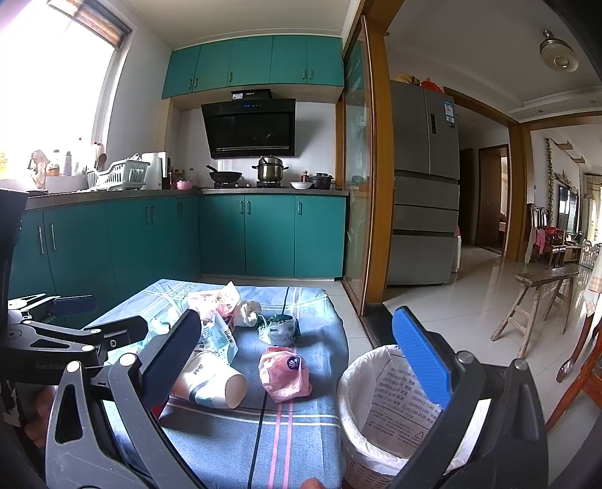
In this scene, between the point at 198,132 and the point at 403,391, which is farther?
the point at 198,132

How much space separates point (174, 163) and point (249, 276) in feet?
4.940

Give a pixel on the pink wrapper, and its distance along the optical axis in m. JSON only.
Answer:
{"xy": [283, 374], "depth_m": 0.258}

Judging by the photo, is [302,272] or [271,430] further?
[302,272]

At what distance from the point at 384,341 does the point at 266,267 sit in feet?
3.922

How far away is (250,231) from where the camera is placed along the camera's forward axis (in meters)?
1.933

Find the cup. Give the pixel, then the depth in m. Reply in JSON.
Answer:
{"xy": [210, 384], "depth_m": 0.230}

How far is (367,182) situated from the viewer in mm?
1407

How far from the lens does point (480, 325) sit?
1.144m

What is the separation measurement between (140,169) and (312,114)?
185.2cm

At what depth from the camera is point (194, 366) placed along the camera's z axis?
26.1cm

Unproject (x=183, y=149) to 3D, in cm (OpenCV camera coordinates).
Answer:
(-128.4, -106.6, 222.2)

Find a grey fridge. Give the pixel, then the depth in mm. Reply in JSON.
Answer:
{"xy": [425, 181], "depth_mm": 1682}

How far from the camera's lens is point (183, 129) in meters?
2.179

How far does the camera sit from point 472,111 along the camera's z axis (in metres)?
2.476

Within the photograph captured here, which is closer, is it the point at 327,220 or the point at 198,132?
the point at 327,220

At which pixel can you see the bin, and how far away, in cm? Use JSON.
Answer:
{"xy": [383, 406], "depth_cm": 36.5}

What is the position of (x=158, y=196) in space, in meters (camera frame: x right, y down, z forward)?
(-0.871, -0.302, 1.242)

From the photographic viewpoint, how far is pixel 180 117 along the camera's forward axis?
6.938 feet

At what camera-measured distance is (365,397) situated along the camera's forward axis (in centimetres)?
33.8

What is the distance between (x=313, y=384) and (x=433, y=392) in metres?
0.263
